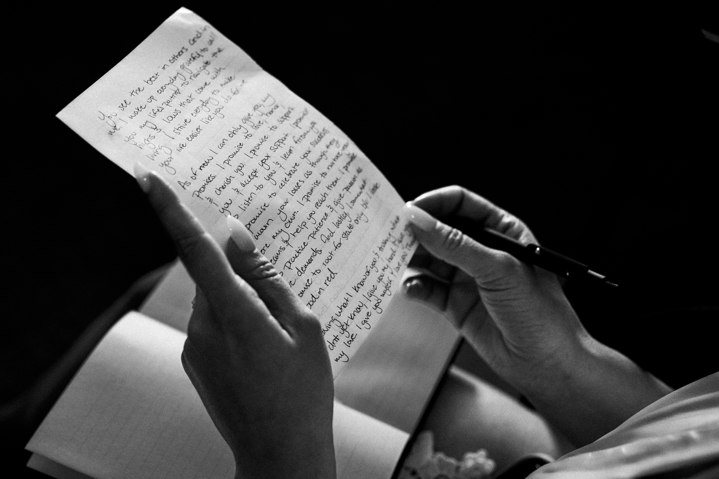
Report the depth value at the white paper near x=256, y=169. In centimetres, please. Return JSON.

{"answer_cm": 42.9}

